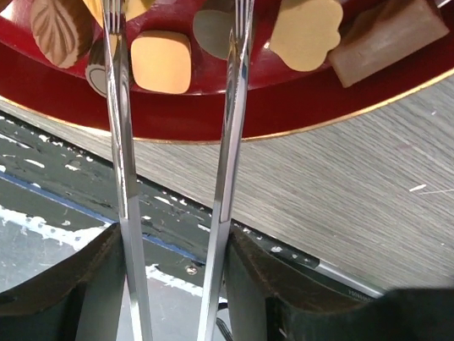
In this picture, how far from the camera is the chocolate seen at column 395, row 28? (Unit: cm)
12.0 centimeters.
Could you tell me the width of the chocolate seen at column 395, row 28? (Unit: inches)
0.8 inches.
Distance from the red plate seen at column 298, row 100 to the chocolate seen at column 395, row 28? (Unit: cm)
4.5 centimeters.
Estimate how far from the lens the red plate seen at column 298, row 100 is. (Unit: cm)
15.8 centimeters.
